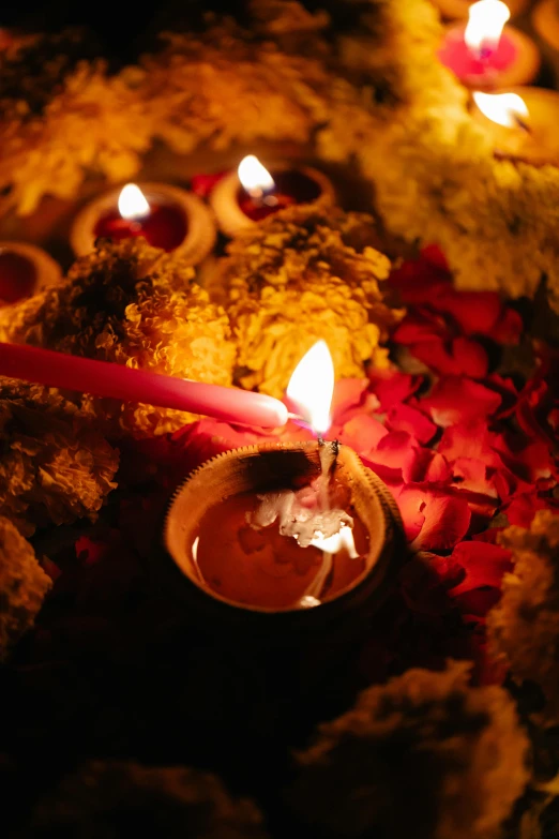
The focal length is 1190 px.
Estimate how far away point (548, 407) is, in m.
0.36
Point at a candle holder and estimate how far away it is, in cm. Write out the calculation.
Location: (274, 480)
Endpoints: (165, 527), (403, 536)
Size in pixels = √((403 − 165)² + (536 − 527)²) = 238 px
Physical size ≈ 6.0 cm
Distance from the camera = focal length × physical size ÷ size in pixels = 1190 × 6.0 ÷ 238 = 30.0 cm
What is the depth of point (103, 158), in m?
0.44
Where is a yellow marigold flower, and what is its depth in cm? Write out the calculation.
Location: (305, 295)
Endpoints: (239, 357), (374, 228)
Size in pixels = √((374 − 239)² + (357 − 228)²) = 187 px
Physical size ≈ 5.8 cm
Distance from the camera = focal length × physical size ÷ size in pixels = 1190 × 5.8 ÷ 187 = 36.9 cm
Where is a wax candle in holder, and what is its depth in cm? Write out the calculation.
Location: (286, 524)
Endpoints: (183, 593), (369, 470)
Size in pixels = √((369 − 183)² + (593 − 470)²) = 223 px
Physical size ≈ 5.8 cm
Distance from the camera = focal length × physical size ÷ size in pixels = 1190 × 5.8 ÷ 223 = 31.0 cm
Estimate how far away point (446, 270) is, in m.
0.40
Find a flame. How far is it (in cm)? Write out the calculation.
Location: (314, 387)
Endpoints: (314, 430), (315, 344)
Size in pixels = √((315 − 314)² + (430 − 344)²) = 86 px
Physical size ≈ 2.3 cm
Distance from the camera = focal length × physical size ÷ size in pixels = 1190 × 2.3 ÷ 86 = 31.8 cm
